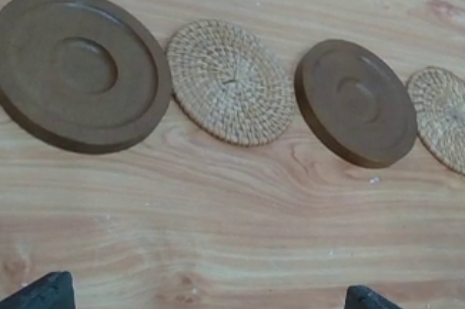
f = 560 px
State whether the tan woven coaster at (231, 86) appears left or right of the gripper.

For alignment with the tan woven coaster at (231, 86), the direction of travel is right.

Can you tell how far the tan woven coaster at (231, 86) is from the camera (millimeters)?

The range from the camera to the tan woven coaster at (231, 86) is 379 mm.

